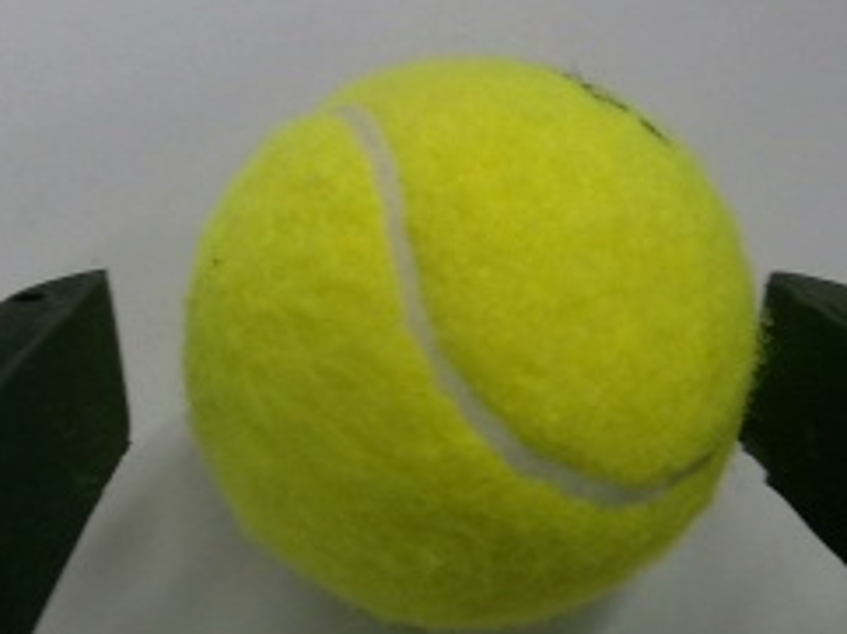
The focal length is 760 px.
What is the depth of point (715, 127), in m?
0.162
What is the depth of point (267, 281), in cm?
6.9
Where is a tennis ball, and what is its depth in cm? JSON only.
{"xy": [470, 327], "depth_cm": 6.3}
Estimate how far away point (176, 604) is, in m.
0.108
